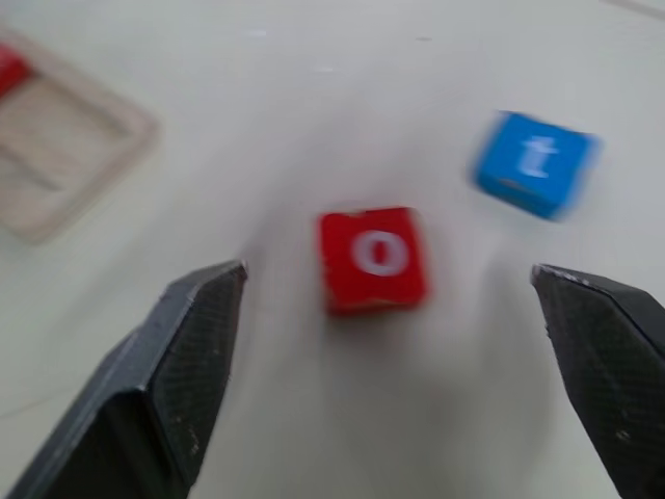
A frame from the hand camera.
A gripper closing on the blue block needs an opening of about 2.9 cm.
